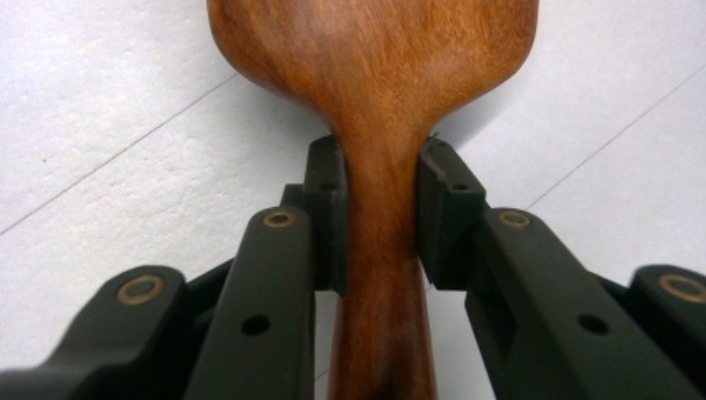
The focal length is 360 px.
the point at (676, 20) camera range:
12.7 cm
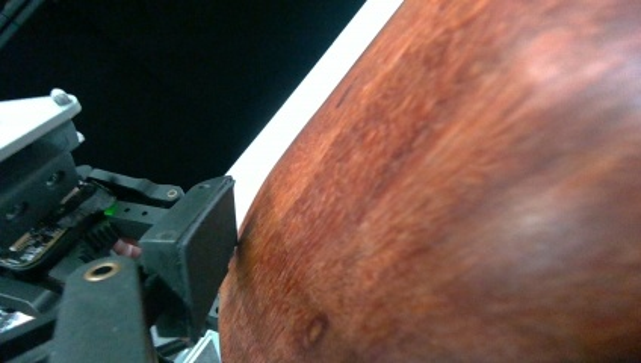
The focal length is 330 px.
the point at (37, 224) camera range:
14.9 cm
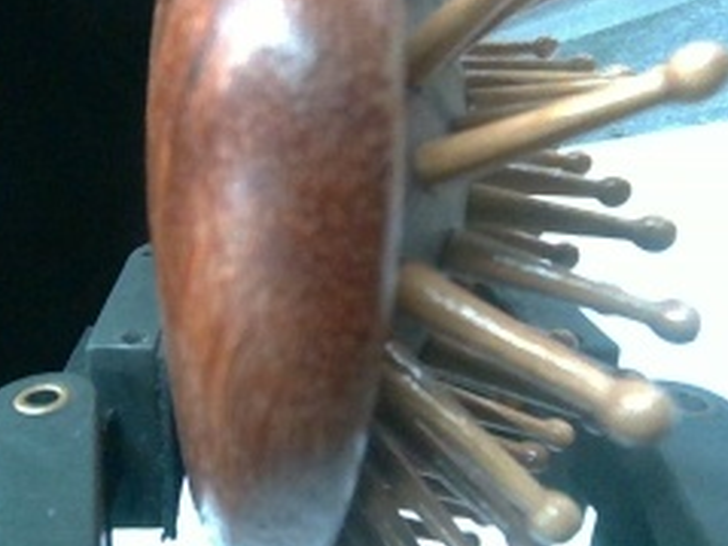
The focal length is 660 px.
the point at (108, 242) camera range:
129.5 cm
